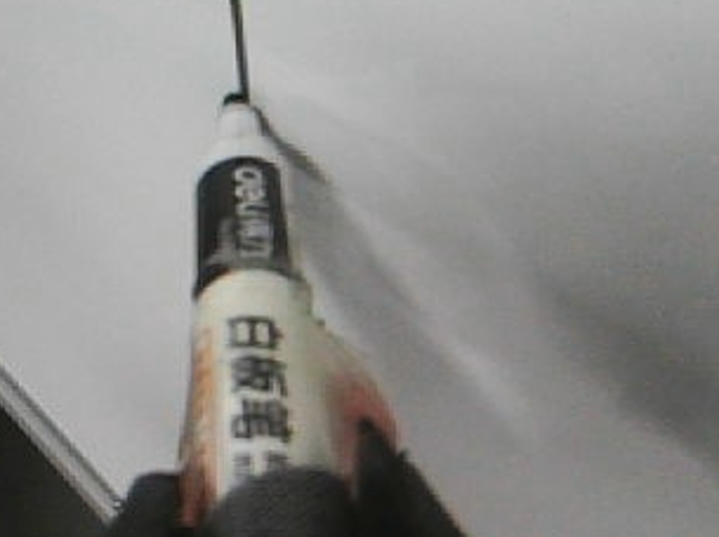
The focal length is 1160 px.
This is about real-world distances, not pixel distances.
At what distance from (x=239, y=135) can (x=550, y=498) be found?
7.5 cm

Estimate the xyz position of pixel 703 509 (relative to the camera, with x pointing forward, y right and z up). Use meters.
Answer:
(0.162, 0.046, -0.032)

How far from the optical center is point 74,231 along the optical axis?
10.61 inches

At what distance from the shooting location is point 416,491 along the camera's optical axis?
10.8 centimetres

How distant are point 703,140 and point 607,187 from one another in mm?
16

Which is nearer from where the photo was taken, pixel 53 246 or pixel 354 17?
pixel 354 17

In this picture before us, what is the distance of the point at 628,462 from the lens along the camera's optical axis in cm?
16.9

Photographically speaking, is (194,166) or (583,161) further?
(194,166)

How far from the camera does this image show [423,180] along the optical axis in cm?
17.2

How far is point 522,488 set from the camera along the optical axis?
0.621ft

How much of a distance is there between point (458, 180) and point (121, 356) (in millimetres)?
143

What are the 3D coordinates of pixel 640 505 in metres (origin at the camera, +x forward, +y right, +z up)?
(0.171, 0.040, -0.034)

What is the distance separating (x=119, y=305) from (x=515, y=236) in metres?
0.133

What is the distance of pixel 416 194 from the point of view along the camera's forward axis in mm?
175

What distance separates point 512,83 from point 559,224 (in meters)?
0.020

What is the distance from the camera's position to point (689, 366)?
0.501ft

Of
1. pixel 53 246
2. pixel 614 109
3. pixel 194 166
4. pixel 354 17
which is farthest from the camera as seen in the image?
pixel 53 246

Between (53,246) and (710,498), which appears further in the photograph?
(53,246)

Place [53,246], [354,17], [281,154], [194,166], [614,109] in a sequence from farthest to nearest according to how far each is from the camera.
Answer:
[53,246] > [194,166] > [281,154] > [354,17] > [614,109]

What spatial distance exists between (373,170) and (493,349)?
33 millimetres

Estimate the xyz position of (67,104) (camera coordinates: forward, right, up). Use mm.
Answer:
(243, -62, 35)

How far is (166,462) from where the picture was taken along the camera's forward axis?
0.296 meters

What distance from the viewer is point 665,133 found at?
0.139 meters
